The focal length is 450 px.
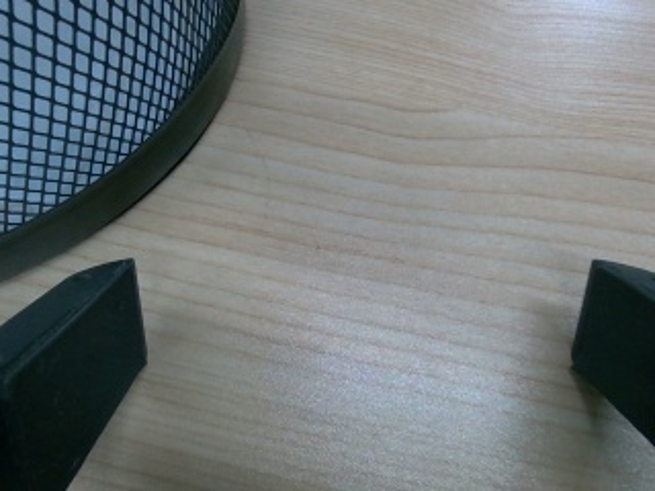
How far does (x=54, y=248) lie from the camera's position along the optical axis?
0.451ft

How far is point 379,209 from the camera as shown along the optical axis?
145 mm

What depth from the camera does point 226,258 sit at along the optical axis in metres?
0.139

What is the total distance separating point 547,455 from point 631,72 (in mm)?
144

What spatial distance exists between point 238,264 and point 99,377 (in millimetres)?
63

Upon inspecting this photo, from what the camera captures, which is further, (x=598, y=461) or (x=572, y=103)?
(x=572, y=103)

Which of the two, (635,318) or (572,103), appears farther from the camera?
(572,103)

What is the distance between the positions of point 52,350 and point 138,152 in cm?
8.4

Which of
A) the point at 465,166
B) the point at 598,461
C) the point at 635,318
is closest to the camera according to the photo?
the point at 635,318

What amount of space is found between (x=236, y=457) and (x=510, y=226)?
106 mm

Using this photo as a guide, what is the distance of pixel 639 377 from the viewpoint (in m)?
0.083

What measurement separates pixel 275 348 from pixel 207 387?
0.021 meters

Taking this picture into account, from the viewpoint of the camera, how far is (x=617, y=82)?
167 mm

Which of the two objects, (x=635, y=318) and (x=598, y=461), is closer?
(x=635, y=318)

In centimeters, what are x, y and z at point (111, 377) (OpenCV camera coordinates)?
(-4.0, 2.5, 8.2)

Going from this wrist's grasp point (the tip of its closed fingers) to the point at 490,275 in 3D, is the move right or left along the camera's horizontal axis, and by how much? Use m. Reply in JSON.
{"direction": "right", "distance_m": 0.043}

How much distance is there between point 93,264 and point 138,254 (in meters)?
0.014

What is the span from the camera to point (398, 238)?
0.462 feet

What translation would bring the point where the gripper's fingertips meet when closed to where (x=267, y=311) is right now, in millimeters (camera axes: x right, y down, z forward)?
(-24, 13, 19)

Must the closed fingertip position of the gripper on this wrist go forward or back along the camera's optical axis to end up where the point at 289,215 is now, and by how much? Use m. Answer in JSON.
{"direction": "forward", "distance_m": 0.032}

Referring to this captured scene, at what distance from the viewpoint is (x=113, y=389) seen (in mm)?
83

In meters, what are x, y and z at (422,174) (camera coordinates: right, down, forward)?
(0.032, -0.024, 0.151)

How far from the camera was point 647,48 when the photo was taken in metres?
0.175

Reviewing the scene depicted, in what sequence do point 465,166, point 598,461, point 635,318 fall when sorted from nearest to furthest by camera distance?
point 635,318, point 598,461, point 465,166

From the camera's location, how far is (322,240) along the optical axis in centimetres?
14.1

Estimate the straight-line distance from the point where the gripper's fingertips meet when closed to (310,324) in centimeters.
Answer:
2.7

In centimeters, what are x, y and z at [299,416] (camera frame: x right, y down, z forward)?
(-0.7, 4.6, 12.0)
